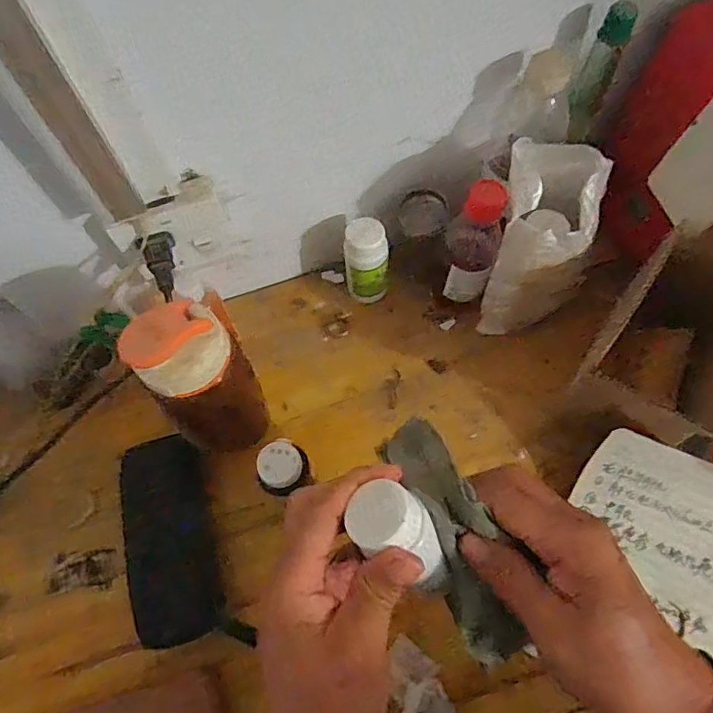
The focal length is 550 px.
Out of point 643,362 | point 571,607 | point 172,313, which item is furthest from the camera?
point 643,362

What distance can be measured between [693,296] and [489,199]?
184mm

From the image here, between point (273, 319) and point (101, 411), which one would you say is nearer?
point (101, 411)

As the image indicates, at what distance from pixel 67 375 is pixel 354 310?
0.883 ft

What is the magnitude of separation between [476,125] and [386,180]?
3.61 inches

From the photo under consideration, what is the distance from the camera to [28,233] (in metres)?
0.412

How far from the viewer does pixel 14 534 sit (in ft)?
1.543

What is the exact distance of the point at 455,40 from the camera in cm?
43.6

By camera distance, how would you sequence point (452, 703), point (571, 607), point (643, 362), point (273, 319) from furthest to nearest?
point (273, 319) → point (643, 362) → point (452, 703) → point (571, 607)

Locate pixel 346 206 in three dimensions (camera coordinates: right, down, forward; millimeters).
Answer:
(-10, -143, 521)

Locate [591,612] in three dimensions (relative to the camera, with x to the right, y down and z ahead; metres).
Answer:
(0.110, 0.120, 0.261)

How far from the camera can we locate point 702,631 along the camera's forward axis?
0.421 m

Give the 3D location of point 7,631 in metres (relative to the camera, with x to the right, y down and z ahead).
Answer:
(-0.280, 0.221, 0.448)

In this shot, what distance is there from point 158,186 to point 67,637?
0.367 metres

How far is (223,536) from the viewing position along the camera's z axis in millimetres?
461

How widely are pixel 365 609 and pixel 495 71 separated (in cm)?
40.5

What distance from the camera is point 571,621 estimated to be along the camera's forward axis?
0.263m

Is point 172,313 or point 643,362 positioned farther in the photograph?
point 643,362

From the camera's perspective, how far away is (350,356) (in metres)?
0.546

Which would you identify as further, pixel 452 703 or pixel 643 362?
pixel 643 362

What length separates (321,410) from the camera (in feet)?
1.720

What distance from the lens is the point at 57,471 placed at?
486 mm

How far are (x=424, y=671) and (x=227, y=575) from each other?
0.561 feet
